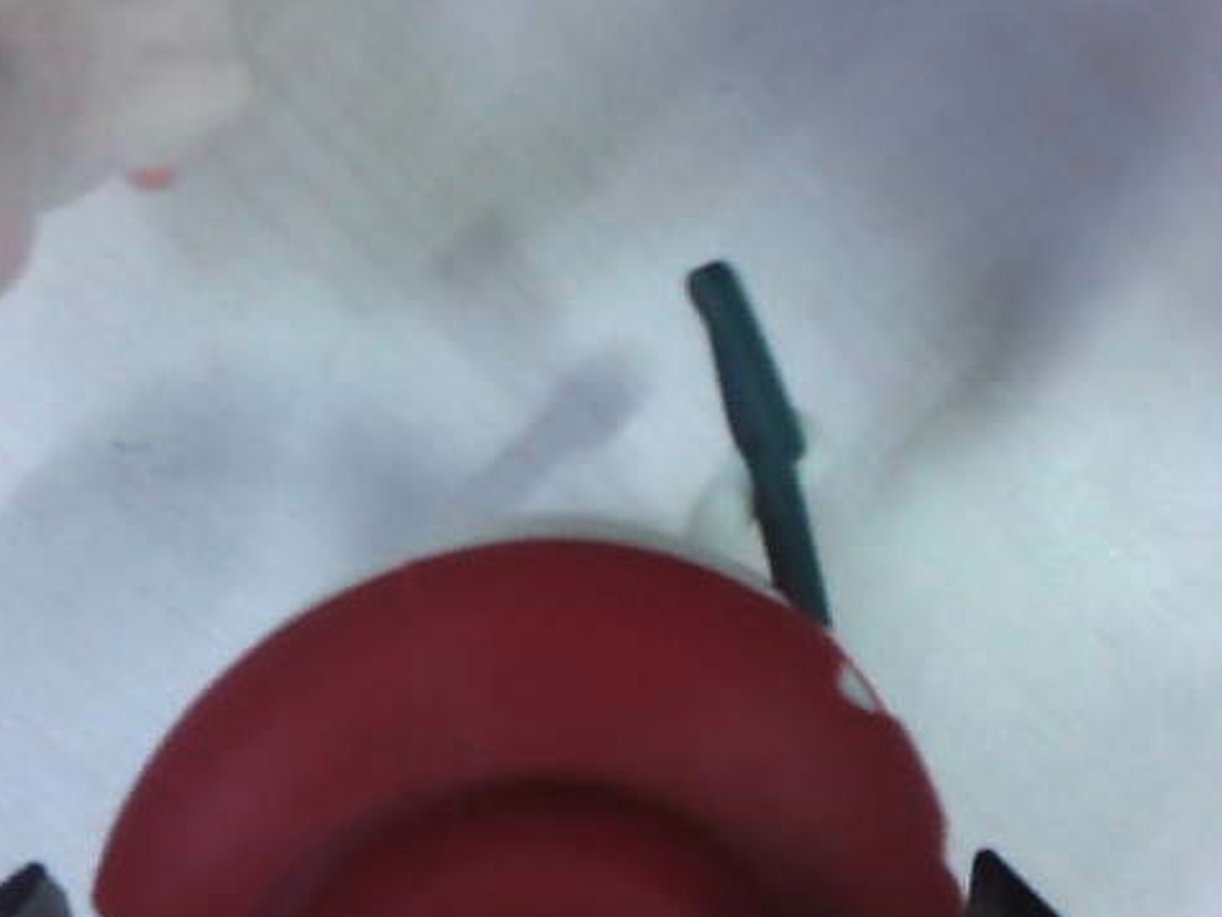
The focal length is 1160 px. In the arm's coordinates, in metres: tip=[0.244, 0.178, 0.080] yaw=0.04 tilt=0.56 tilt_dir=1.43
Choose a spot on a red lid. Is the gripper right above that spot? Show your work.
Red lid: pixel (534, 787)
Spot straight below the gripper: (523, 872)
Gap right in the image ≈ 0.001 m
Gap up in the image ≈ 0.013 m
Image right, in the arm's axes = (cos(yaw), sin(yaw)) = (cos(0.04), sin(0.04)) = (0.999, 0.040)
Image up, in the arm's axes = (-sin(yaw), cos(yaw)) = (-0.040, 0.999)
Move = gap right × image right + gap up × image up = 0.001 × (0.999, 0.040) + 0.013 × (-0.040, 0.999) = (0.000, 0.013) m
New position = tip + move = (0.244, 0.178) + (0.000, 0.013) = (0.244, 0.191) m
Distance to move = √(0.000² + 0.013²) = 0.013 m
Lined up (within 0.02 m)? 0.013 < 0.02, so yes
